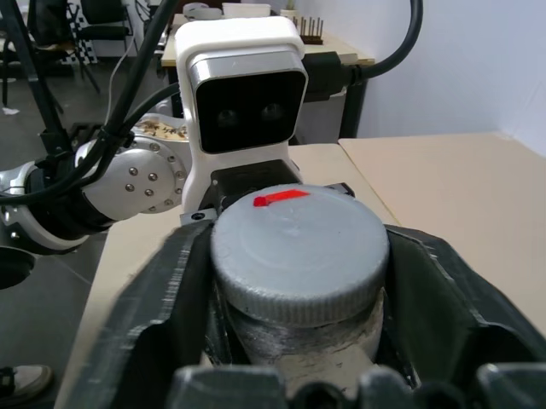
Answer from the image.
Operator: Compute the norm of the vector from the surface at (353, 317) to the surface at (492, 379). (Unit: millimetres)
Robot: 29 mm
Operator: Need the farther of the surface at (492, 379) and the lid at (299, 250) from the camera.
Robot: the lid at (299, 250)
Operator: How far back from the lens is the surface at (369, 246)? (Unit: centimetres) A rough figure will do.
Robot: 8 cm
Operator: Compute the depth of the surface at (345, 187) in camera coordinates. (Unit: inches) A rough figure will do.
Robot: 6 in
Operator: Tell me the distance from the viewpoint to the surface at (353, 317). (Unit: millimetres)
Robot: 78 mm
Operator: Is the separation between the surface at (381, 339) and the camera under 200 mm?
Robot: yes
